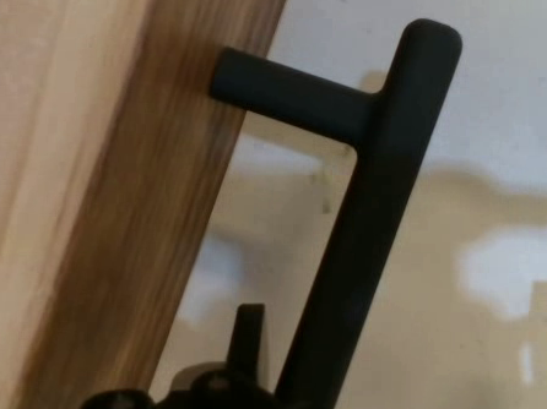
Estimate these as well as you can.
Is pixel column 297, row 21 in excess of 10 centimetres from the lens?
Yes.
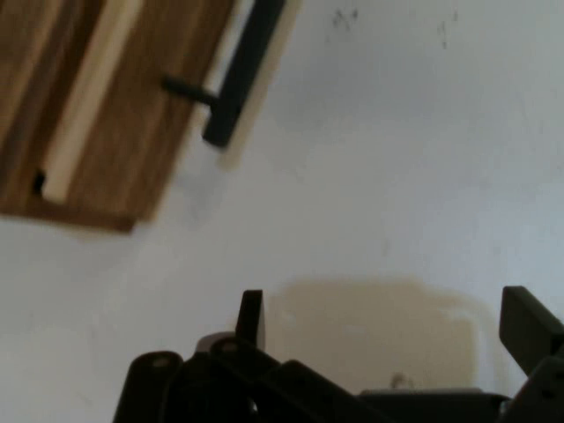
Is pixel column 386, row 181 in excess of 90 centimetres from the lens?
No.
